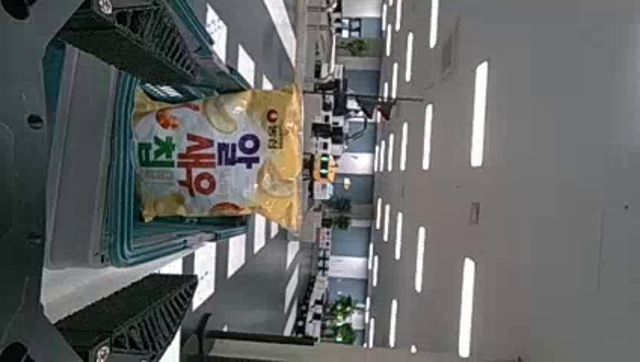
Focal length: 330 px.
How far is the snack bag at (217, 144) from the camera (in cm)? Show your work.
Physical span ~ 15.0 cm
Endpoints: (217, 97), (217, 214)
Span in the image = 214 - 97 = 117 px
Depth = focal length * physical span / span in the image = 330 * 15.0 / 117 = 42.3 cm
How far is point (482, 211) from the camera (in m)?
3.803
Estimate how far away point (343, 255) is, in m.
13.198
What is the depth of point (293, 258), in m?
7.526
